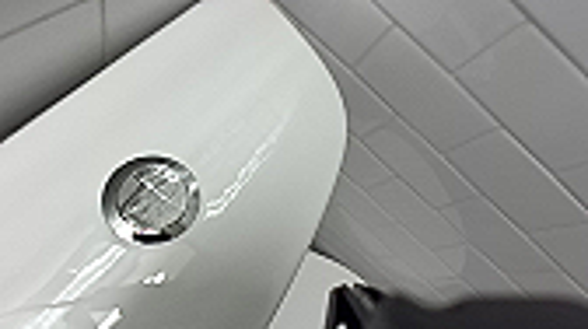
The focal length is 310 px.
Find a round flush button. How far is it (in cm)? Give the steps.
Position in the image: (152, 190)
Endpoints: (150, 159), (150, 243)
Apparent size = 243 − 159 = 84 px
Real size ≈ 5.7 cm
Distance from the camera = focal length × real size / apparent size = 310 × 5.7 / 84 = 21.0 cm
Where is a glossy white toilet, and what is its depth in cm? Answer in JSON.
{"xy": [211, 110], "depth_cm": 25.0}
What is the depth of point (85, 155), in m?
0.204
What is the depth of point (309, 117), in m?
0.289
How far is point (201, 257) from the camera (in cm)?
21.0
